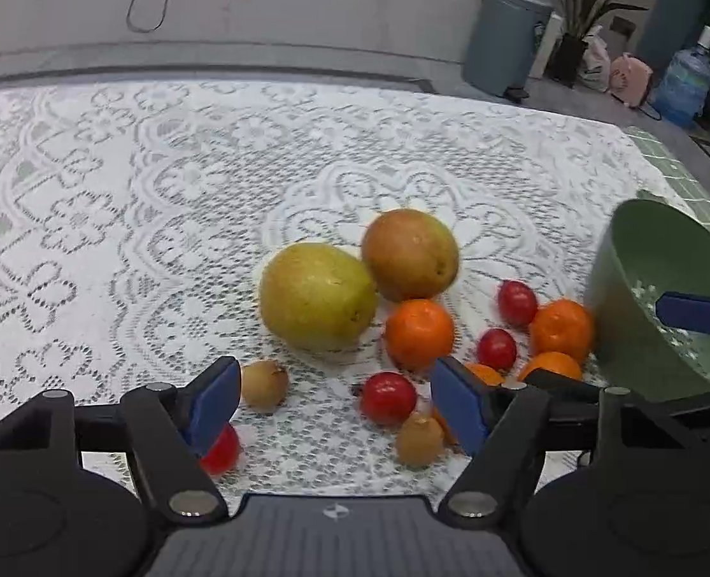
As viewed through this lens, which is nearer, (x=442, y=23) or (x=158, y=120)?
(x=158, y=120)

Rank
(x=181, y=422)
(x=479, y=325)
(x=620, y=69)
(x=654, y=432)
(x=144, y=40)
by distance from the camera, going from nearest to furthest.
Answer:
1. (x=654, y=432)
2. (x=181, y=422)
3. (x=479, y=325)
4. (x=144, y=40)
5. (x=620, y=69)

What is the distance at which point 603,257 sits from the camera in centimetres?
29.5

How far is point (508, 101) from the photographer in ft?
5.20

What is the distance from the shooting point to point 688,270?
14.10 inches

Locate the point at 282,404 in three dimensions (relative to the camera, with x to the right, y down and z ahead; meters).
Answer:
(-0.041, 0.067, 0.266)

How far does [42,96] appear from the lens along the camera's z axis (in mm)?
417

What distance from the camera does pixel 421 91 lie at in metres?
1.50

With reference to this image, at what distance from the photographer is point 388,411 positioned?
0.839ft

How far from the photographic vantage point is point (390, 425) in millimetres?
262

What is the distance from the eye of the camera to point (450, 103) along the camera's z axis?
1.820 ft

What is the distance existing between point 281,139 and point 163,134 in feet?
0.37

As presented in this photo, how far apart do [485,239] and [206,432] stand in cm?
32.9

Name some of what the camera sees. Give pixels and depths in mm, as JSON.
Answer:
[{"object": "red tomato", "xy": [388, 397], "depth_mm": 256}]

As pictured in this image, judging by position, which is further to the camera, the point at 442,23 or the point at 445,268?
the point at 442,23

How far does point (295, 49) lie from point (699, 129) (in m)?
2.29

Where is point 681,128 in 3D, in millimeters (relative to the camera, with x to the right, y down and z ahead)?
(1770, -810, 2002)

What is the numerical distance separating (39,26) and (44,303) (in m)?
1.61
